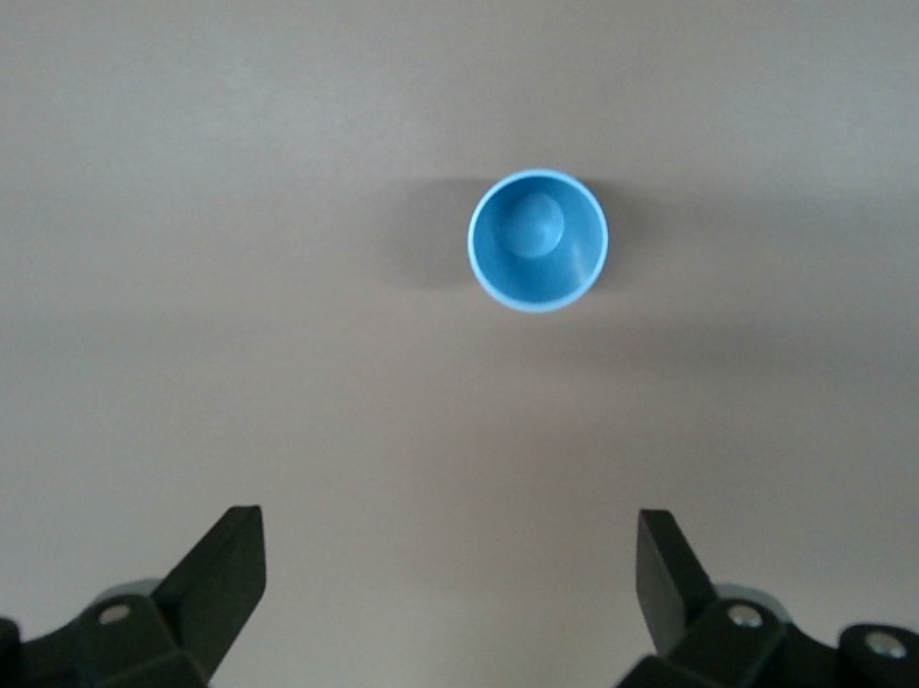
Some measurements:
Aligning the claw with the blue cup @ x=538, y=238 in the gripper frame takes 0.044 m right and 0.085 m up.
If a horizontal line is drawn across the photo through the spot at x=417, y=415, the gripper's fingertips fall below it.
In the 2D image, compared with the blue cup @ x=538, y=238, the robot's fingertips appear lower.
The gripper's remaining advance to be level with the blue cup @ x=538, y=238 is 0.291 m.
